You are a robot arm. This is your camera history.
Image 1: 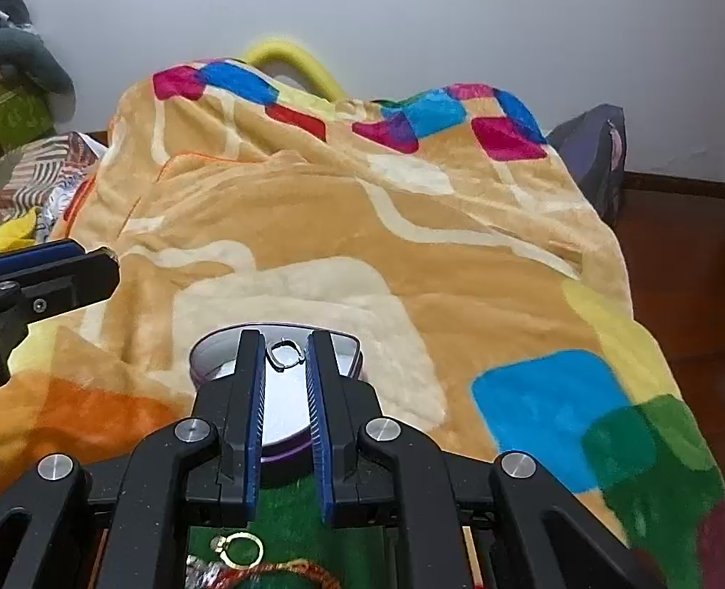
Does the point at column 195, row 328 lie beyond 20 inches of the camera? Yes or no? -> No.
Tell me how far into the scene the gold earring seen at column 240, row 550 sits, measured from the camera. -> 7.2 inches.
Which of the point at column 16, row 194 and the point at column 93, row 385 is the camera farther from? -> The point at column 16, row 194.
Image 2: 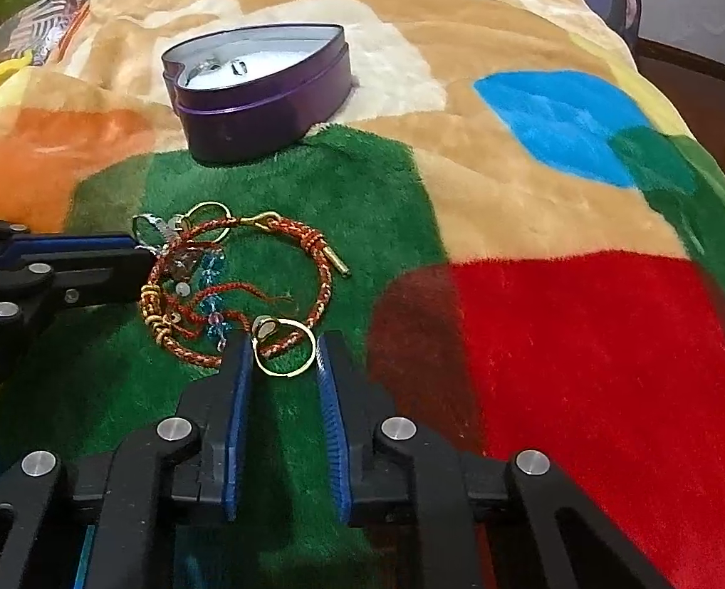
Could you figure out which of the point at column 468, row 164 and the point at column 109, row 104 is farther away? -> The point at column 109, row 104.
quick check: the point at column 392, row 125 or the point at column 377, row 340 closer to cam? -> The point at column 377, row 340.
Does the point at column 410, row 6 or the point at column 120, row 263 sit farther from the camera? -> The point at column 410, row 6.
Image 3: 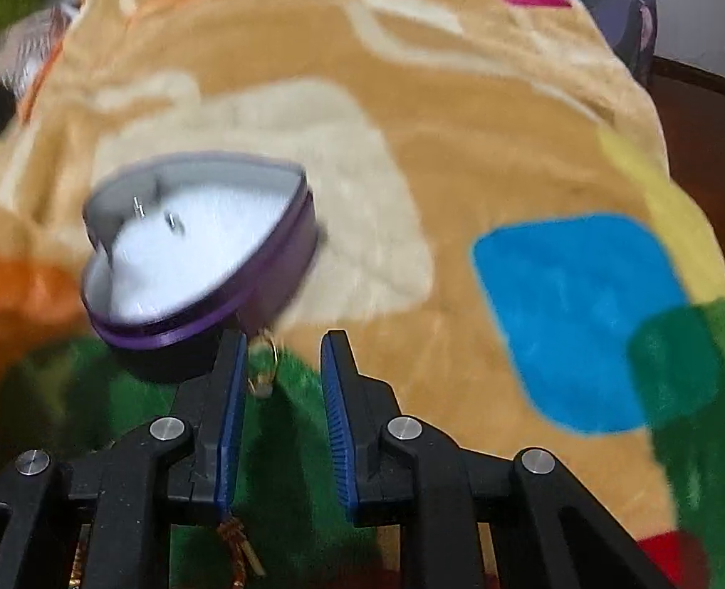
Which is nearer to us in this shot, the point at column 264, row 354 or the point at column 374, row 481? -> The point at column 374, row 481.
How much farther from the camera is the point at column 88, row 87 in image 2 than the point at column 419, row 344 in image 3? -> 1.8 inches.
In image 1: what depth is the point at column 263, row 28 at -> 49.8 inches.
